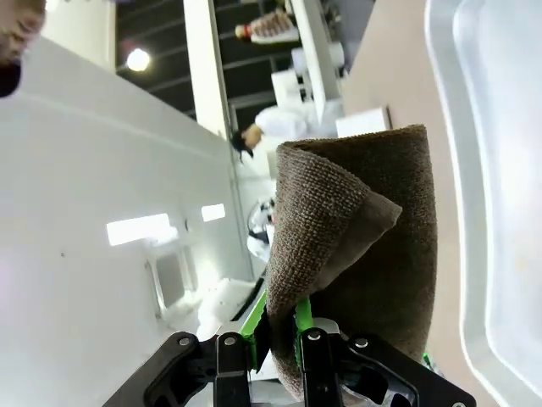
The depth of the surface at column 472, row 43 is 199 mm.
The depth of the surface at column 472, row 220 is 244 mm.
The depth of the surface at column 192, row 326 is 3272 mm.
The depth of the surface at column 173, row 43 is 5061 mm.
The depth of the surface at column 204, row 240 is 4109 mm.
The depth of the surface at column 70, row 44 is 3420 mm.
